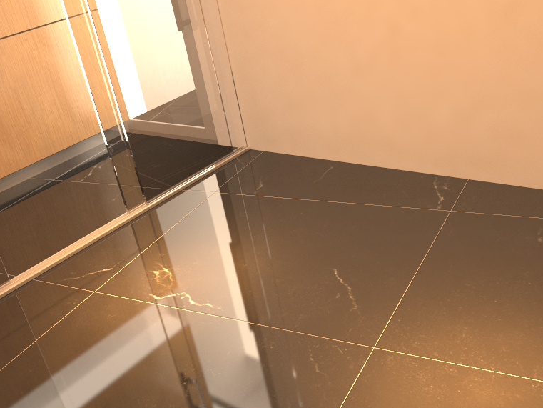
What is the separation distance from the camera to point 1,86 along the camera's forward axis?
13.3ft

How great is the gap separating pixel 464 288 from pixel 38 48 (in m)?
3.22

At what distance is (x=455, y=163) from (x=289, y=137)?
1.06 m

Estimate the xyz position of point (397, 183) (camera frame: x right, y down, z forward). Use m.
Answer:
(0.65, -0.10, 3.27)

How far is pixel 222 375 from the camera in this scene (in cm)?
218

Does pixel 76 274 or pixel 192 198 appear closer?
pixel 76 274

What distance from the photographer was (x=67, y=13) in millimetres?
3022

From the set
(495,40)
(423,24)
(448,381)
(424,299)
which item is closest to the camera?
(448,381)

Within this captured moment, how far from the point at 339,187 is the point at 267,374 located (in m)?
1.43

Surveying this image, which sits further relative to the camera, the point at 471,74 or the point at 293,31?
the point at 293,31

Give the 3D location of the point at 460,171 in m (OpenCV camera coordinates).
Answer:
(0.95, -0.16, 3.19)

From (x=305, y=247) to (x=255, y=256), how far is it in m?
0.23

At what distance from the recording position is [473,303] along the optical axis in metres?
2.30

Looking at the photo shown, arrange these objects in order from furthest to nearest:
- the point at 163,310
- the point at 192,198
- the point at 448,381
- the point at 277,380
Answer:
1. the point at 192,198
2. the point at 163,310
3. the point at 277,380
4. the point at 448,381

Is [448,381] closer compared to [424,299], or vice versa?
[448,381]

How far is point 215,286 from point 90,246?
904mm

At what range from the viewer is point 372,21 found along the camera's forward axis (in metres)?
3.13

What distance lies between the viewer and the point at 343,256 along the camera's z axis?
108 inches

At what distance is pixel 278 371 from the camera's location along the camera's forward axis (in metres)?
2.15

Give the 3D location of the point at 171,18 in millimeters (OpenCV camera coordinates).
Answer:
(-547, -1010, 3467)

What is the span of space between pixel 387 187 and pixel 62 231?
178 centimetres

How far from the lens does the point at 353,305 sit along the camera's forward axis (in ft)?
7.91

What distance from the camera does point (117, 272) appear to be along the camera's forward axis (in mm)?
2961
